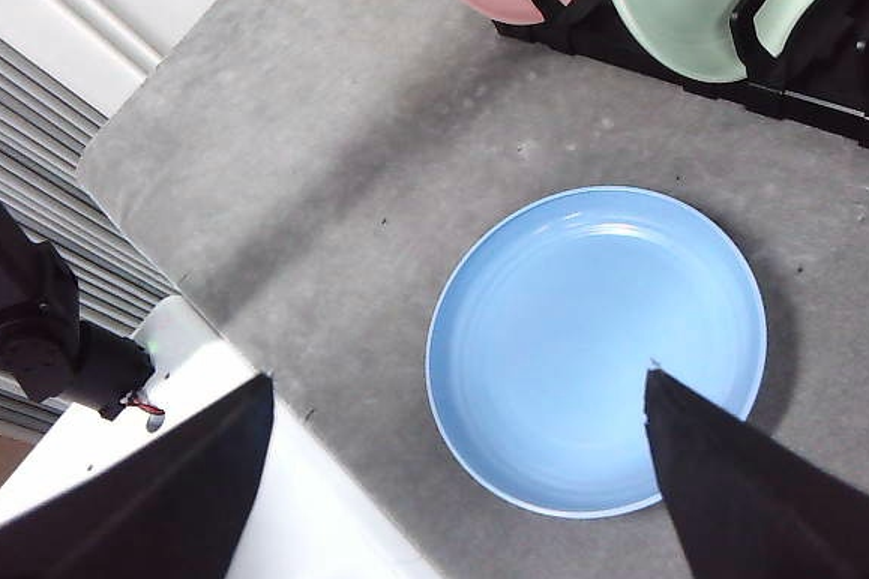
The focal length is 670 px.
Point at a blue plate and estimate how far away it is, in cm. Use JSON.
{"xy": [601, 282], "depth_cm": 41.9}
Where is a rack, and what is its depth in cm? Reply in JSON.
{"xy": [841, 72], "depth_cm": 40.8}
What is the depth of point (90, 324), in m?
0.549
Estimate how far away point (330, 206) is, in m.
0.579
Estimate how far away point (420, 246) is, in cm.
51.1
